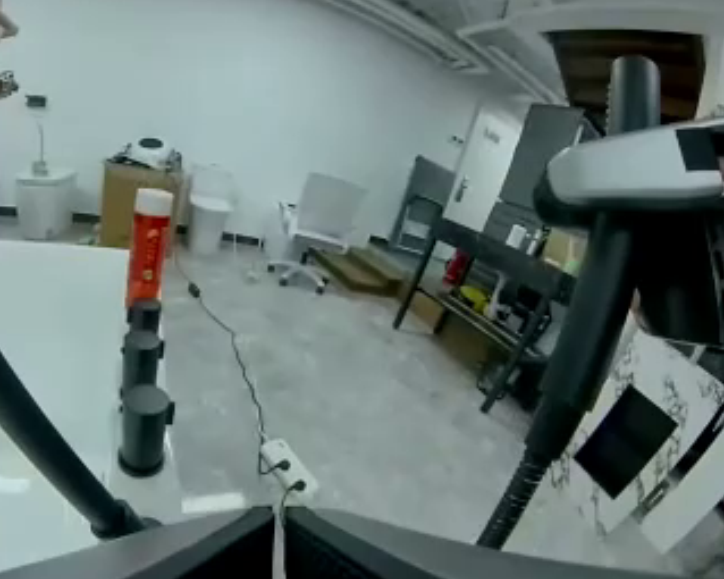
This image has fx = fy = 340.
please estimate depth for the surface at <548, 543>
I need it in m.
1.11 meters or so.
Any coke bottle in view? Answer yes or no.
no
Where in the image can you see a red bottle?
<153, 239>
